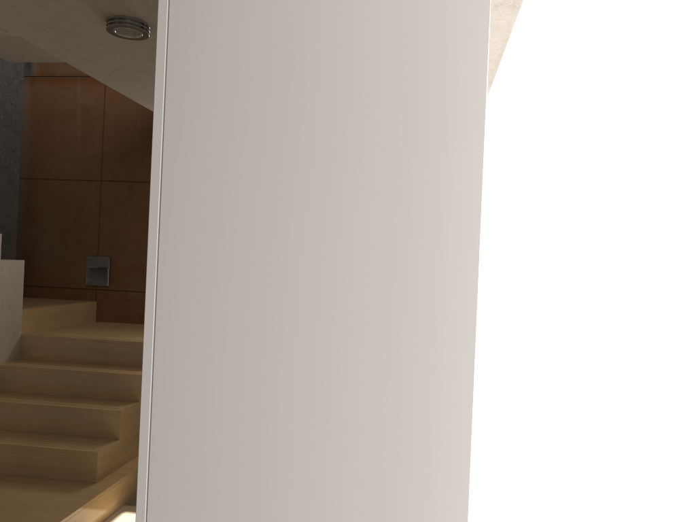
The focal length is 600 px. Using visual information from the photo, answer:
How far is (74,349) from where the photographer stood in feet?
14.2

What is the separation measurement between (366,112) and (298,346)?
0.43 m

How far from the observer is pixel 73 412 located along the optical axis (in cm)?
380

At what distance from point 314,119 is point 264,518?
0.72 m

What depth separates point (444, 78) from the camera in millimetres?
1043

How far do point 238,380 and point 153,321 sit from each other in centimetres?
19

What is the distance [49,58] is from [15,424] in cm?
240

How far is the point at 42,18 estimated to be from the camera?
99.9 inches

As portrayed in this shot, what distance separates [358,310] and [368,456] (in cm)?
25

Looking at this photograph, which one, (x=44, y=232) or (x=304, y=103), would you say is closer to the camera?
(x=304, y=103)

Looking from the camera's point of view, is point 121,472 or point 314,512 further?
point 121,472

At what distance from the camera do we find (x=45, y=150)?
17.9 feet

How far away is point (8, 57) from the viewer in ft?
13.3

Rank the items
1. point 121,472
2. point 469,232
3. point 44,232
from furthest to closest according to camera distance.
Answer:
point 44,232
point 121,472
point 469,232

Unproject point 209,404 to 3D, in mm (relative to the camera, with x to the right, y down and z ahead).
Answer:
(-252, 259, 1093)

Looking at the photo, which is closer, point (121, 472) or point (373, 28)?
point (373, 28)

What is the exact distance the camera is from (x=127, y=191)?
535cm

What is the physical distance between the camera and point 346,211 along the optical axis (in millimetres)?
1063

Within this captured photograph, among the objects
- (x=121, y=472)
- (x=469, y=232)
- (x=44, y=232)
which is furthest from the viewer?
(x=44, y=232)

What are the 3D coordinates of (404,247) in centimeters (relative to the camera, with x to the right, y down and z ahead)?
(10, -2, 105)

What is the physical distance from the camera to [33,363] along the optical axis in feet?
13.9

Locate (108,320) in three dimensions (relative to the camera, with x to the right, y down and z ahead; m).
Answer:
(-2.13, 0.53, 5.36)

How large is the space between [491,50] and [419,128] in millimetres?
1861
